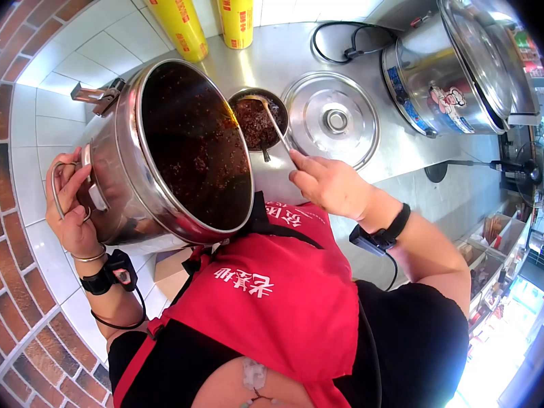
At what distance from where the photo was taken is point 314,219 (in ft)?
1.387

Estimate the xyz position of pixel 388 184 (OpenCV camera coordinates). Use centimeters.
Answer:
(93.8, -15.5, 148.6)

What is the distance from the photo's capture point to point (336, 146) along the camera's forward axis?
596 mm

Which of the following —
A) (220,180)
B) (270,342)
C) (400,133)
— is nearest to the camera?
(270,342)

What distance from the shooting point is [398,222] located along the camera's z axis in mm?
267

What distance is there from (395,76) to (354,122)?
248 mm

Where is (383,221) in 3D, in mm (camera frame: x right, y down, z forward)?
(162, 25, 273)

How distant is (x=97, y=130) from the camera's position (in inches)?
6.98

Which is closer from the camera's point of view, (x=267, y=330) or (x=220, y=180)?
(x=267, y=330)

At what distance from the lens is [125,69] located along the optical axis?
46.0cm

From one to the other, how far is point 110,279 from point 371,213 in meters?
0.401

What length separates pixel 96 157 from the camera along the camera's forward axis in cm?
19.9

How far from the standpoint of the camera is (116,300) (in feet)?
0.773

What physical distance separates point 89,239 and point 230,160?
12.37 inches

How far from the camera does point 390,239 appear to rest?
274 millimetres

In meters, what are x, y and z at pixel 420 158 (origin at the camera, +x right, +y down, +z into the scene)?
(0.586, -0.179, 0.656)

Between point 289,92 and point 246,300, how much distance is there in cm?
55.9

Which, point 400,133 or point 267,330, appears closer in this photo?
point 267,330

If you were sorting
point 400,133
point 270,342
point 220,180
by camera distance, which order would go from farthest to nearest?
point 400,133 → point 220,180 → point 270,342

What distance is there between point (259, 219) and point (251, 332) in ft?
0.746

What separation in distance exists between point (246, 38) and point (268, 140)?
331 mm

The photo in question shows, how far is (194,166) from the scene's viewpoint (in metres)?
0.444
